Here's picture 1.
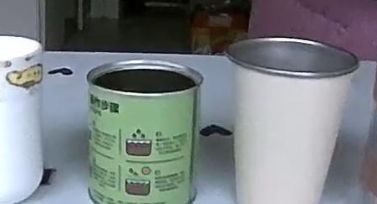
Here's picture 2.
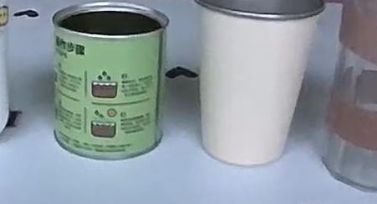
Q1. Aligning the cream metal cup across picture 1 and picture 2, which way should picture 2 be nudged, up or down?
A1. Down.

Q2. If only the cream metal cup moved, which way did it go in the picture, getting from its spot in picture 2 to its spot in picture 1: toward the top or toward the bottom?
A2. Toward the bottom.

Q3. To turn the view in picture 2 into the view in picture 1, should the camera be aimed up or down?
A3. Up.

